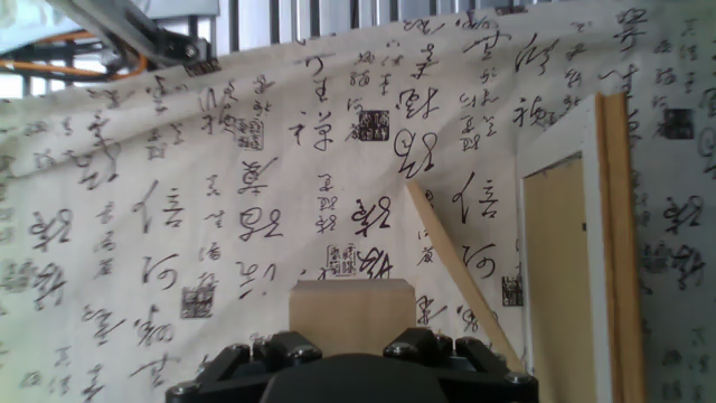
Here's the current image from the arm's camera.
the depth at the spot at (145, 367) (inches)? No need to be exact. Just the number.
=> 18
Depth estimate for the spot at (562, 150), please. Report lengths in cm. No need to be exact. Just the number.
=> 32
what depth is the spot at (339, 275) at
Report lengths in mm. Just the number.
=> 481
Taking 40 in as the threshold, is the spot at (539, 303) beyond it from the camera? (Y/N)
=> N
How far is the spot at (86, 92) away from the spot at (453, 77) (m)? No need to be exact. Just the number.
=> 0.35
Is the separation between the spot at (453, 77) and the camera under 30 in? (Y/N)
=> Y
